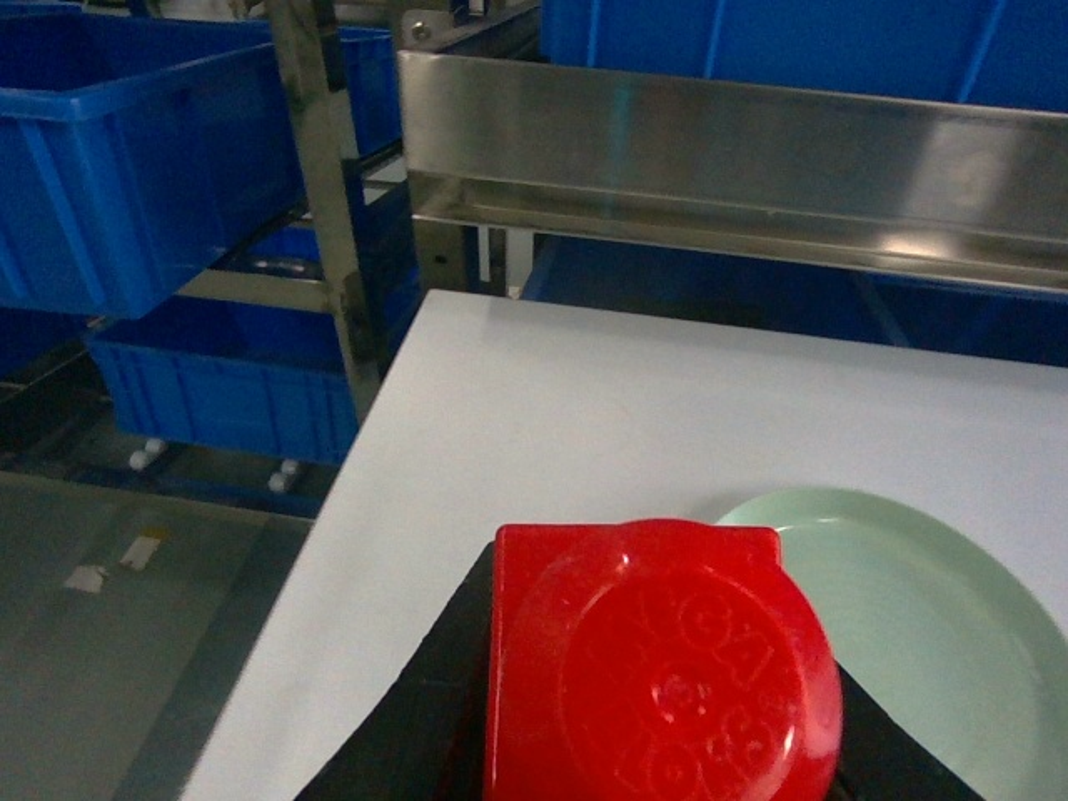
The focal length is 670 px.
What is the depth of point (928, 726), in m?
0.298
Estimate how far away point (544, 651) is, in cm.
6.4
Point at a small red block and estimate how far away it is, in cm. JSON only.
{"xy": [651, 670], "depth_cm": 6.3}
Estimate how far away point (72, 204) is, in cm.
49.0
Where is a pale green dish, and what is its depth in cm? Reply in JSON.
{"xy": [943, 609], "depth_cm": 33.9}
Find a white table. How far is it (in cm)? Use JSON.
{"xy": [584, 419], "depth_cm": 43.6}
